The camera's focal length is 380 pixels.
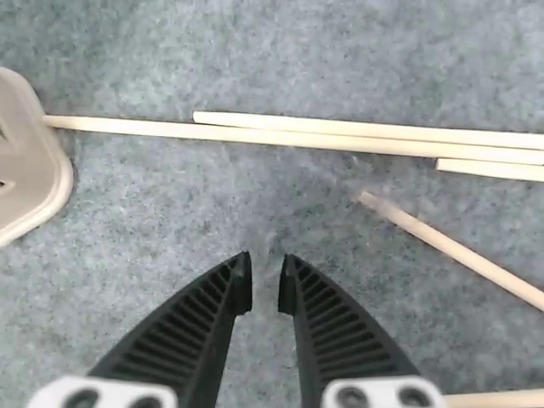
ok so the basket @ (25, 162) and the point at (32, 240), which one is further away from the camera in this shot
the point at (32, 240)
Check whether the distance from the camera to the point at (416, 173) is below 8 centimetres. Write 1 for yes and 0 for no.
0
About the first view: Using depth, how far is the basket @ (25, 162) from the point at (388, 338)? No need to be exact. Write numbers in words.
thirteen centimetres
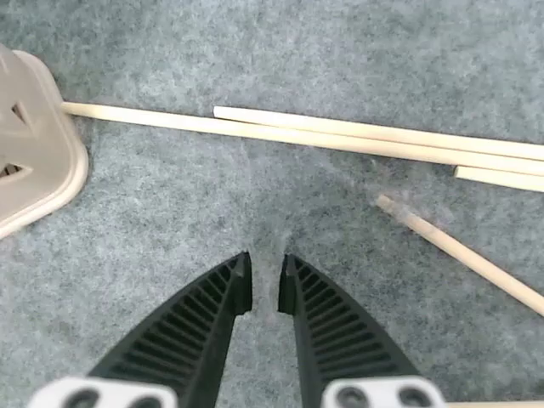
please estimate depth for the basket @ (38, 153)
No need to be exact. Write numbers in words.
thirteen centimetres
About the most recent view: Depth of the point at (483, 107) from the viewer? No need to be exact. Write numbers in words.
fifteen centimetres
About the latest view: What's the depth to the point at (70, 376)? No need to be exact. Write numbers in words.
fifteen centimetres
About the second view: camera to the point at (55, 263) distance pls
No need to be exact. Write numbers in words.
fifteen centimetres
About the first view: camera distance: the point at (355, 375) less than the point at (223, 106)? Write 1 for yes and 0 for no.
1
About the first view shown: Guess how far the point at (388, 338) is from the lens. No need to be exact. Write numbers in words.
nine centimetres
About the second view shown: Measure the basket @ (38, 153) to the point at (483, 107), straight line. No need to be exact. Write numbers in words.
sixteen centimetres
